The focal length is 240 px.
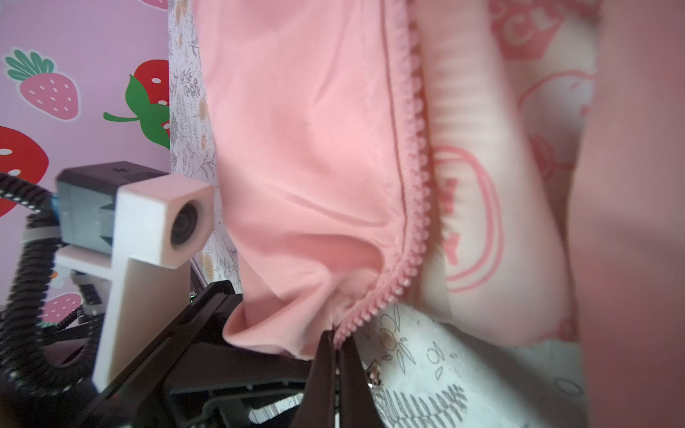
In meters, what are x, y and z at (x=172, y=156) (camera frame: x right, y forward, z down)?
(-0.322, 0.464, -0.097)

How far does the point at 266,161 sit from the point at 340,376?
7.4 centimetres

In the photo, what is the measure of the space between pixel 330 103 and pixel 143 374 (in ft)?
0.419

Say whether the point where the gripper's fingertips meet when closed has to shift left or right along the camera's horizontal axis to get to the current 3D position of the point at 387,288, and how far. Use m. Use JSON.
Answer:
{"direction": "right", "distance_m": 0.018}

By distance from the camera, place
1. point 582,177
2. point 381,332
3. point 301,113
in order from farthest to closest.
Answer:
1. point 381,332
2. point 301,113
3. point 582,177

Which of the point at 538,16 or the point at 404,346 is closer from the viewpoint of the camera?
the point at 538,16

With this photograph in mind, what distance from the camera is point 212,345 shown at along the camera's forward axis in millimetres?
117

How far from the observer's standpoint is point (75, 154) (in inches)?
17.27

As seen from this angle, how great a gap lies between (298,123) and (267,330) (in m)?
0.082

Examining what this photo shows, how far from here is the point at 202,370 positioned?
0.105 meters

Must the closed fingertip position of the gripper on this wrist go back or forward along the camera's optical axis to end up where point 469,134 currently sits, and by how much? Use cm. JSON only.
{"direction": "back", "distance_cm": 4.0}

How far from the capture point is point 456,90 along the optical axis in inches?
2.12

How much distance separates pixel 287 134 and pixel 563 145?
8.2 centimetres

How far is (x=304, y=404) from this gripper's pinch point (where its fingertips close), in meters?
0.034

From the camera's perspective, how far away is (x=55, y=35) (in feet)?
1.255

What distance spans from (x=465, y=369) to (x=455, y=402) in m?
0.016

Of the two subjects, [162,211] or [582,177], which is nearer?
[582,177]

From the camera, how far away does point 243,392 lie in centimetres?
10.1

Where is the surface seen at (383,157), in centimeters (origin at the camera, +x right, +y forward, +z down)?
(1.2, 6.6, -1.3)

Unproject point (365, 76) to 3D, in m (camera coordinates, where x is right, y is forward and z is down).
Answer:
(0.007, 0.061, -0.031)

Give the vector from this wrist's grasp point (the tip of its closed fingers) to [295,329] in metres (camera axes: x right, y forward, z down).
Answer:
(-0.017, 0.006, -0.004)

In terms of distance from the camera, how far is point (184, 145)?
0.394m

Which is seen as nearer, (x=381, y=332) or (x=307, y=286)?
(x=307, y=286)

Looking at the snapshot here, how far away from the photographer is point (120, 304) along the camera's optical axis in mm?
90

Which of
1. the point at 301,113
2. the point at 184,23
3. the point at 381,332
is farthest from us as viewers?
the point at 184,23

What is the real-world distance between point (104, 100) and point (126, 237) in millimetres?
538

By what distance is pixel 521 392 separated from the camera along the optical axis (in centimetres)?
8.4
